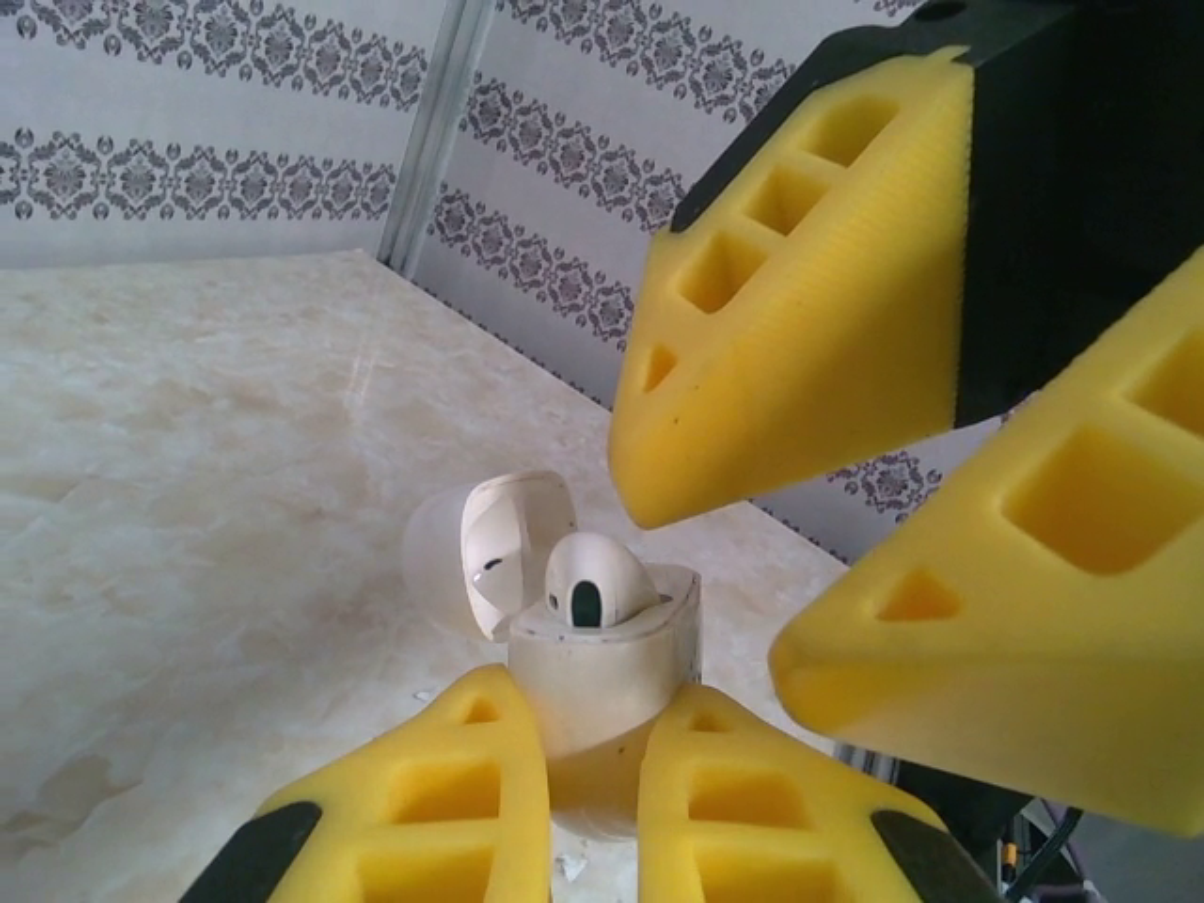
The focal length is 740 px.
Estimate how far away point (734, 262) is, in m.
0.10
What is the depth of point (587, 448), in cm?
71.4
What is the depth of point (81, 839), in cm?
28.2
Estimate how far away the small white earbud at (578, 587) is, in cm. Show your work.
Real span ≈ 1.2 cm
Edges: (548, 605), (634, 556)
Span in the image = √((634 − 548)² + (605 − 556)²) = 99 px
Depth = focal length × real span / span in the image = 740 × 1.2 / 99 = 9.0 cm
